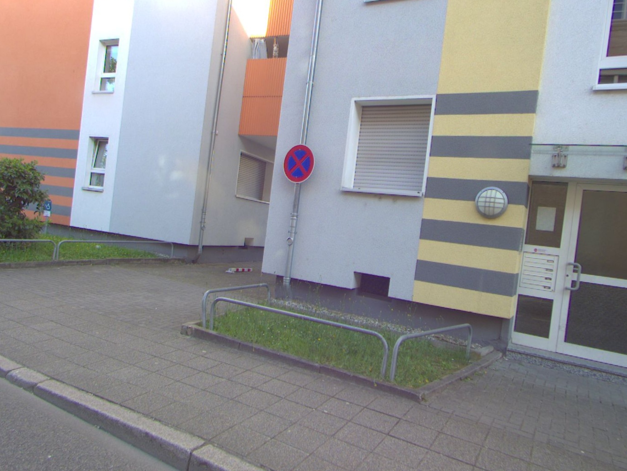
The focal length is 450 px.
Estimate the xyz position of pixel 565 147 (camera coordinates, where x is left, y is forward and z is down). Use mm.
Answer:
(-3009, 5509, -1013)

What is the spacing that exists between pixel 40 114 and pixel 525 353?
49.7 ft

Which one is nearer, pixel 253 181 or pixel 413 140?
pixel 413 140

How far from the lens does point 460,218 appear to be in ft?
20.1

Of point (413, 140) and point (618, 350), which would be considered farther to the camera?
point (413, 140)

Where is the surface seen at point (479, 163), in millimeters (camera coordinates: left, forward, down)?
(-2180, 6007, -900)

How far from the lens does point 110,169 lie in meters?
13.0

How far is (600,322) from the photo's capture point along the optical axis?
567 centimetres

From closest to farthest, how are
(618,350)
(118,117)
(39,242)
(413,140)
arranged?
(618,350)
(413,140)
(39,242)
(118,117)

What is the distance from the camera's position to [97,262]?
9.79 m

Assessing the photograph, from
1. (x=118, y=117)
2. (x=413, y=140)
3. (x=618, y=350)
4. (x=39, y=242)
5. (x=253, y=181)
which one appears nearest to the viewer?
(x=618, y=350)

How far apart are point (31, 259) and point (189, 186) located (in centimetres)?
418

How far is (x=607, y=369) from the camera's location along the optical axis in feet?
17.9

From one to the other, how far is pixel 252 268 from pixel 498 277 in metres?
8.26

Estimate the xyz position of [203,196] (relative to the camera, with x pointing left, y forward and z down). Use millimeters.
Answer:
(2931, 12022, -1012)

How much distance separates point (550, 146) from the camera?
4958 millimetres

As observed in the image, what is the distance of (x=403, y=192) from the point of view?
6799 millimetres

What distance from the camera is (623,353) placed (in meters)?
5.58

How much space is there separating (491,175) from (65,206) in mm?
12604

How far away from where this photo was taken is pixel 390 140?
274 inches

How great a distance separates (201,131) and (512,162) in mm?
8222

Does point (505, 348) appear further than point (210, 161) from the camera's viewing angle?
No

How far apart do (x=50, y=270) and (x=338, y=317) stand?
5856 millimetres
